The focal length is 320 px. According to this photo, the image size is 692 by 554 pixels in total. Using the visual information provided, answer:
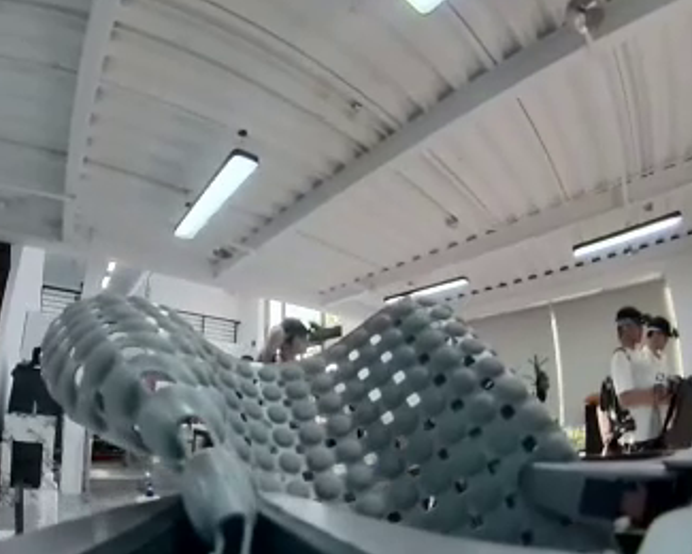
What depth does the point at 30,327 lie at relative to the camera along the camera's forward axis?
278.5 cm

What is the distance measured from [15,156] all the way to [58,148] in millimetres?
399

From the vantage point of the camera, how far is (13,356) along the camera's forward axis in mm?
2192

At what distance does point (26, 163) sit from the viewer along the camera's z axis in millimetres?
1669

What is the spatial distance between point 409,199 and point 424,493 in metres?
3.130

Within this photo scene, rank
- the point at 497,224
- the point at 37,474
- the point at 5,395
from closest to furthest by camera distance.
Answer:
the point at 37,474
the point at 5,395
the point at 497,224

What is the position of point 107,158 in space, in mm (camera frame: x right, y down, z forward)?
(-1739, -1011, 1992)

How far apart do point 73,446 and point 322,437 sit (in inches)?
126.55

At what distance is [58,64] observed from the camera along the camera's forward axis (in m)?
1.206

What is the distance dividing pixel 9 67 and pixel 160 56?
911mm

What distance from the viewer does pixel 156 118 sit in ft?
5.959

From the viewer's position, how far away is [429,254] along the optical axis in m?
4.317

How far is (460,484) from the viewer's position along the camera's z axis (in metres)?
0.184

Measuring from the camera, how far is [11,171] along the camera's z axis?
1.663 meters

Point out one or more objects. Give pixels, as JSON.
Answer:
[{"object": "mat", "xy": [377, 420]}]

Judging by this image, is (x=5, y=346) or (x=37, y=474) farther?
(x=5, y=346)

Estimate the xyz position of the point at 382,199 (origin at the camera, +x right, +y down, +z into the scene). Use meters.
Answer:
(0.345, -0.716, 3.106)

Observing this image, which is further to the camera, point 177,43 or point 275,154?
point 275,154
